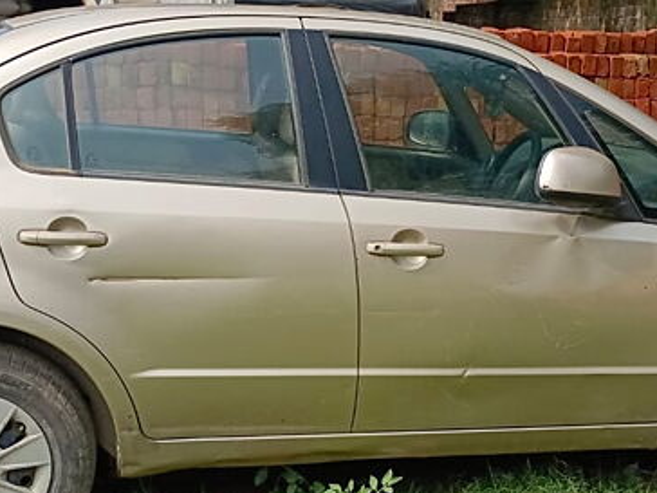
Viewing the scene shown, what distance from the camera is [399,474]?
3.72 metres

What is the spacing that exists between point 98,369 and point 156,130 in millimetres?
713

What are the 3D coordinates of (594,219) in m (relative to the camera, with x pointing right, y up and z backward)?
(0.84, 0.09, -3.25)

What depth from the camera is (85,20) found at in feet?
10.3

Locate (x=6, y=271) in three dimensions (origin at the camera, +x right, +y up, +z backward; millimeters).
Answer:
(-883, -67, -2897)

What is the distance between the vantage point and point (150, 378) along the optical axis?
3036mm

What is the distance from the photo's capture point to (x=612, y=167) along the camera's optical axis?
3.17 m

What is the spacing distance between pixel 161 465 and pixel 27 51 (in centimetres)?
128

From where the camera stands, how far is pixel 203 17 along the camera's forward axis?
3194mm

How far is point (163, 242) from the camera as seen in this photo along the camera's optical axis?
117 inches

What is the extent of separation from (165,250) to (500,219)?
1021 millimetres

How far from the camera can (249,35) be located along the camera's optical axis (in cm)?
320

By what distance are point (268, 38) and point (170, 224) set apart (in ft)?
2.24

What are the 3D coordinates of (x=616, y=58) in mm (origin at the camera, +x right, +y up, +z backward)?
(1637, 1065, -5791)

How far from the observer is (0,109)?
9.80 ft

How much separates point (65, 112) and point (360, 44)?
0.93 meters

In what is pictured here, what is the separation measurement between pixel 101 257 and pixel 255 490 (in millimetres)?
1116

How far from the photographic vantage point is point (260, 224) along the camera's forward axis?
9.93ft
